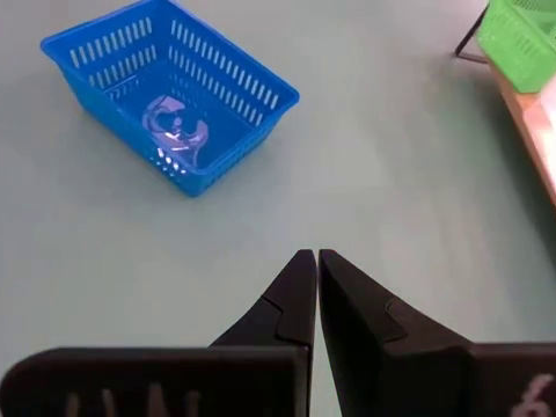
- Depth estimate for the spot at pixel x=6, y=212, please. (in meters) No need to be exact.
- Maybe 0.25 m.
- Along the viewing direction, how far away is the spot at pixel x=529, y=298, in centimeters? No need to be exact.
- Close to 31 cm.
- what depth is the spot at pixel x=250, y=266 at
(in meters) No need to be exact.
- 0.27 m.
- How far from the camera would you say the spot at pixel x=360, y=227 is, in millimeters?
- Looks like 304 mm.
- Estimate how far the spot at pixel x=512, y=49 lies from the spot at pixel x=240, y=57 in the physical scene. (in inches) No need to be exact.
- The distance is about 12 in.
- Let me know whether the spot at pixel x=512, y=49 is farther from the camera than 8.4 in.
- Yes
